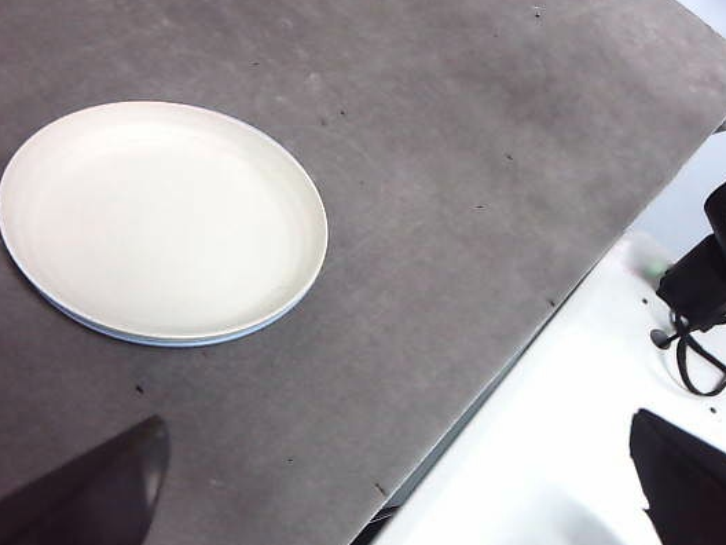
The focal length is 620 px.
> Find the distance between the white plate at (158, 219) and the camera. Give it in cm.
44.9
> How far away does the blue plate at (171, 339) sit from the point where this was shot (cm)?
39.0
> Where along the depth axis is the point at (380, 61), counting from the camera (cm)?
62.1
